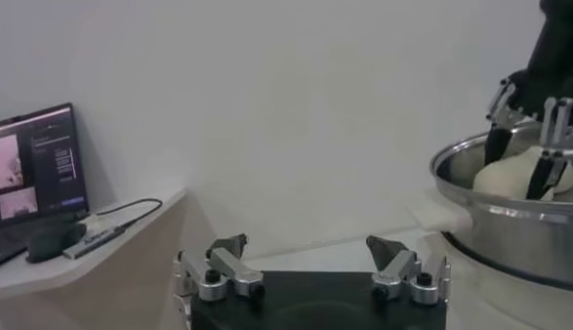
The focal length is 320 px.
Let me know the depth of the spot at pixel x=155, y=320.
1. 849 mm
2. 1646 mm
1.
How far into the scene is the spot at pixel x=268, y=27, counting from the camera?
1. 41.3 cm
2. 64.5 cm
2.
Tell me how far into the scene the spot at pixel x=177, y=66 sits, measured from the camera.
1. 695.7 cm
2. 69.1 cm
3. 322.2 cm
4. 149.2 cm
2.
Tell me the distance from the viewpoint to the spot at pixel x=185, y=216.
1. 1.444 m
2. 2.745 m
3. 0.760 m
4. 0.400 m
3.
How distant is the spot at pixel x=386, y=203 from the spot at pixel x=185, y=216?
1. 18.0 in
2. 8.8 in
1.
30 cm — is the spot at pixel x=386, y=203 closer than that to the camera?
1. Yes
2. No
2.
